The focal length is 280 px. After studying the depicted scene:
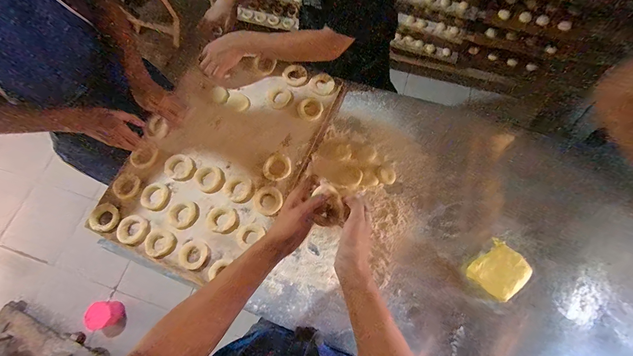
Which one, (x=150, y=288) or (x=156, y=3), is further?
(x=156, y=3)

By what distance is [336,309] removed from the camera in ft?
2.001

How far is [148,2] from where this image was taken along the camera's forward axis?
179.7 cm

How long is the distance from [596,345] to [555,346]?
2.61 inches

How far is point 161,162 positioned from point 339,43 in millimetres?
545

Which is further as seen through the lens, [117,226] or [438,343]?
[117,226]

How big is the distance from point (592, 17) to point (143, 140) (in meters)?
1.715

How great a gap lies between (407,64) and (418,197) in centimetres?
124.2

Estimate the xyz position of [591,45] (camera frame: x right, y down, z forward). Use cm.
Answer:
(115.8, -55.8, 119.7)

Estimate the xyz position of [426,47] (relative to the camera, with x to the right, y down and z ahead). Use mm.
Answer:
(597, -709, 1542)

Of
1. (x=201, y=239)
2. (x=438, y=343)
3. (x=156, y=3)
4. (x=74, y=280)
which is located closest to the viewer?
(x=438, y=343)

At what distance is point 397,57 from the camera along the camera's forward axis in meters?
1.656

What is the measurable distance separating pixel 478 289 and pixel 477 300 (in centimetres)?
2.3

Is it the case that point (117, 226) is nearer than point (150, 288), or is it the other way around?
point (117, 226)

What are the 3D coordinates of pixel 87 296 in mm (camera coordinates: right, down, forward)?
(-1274, 657, 1579)

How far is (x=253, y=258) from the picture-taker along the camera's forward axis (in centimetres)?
47.8

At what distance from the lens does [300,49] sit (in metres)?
0.777

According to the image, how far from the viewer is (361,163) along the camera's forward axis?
2.322 feet

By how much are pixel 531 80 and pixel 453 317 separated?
1.365 meters

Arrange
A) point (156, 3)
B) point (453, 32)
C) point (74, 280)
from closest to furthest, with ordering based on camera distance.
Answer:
1. point (453, 32)
2. point (74, 280)
3. point (156, 3)

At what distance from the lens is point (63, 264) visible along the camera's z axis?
1.653 m

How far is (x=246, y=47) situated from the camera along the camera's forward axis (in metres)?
0.766

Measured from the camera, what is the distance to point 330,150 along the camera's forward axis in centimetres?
72.6
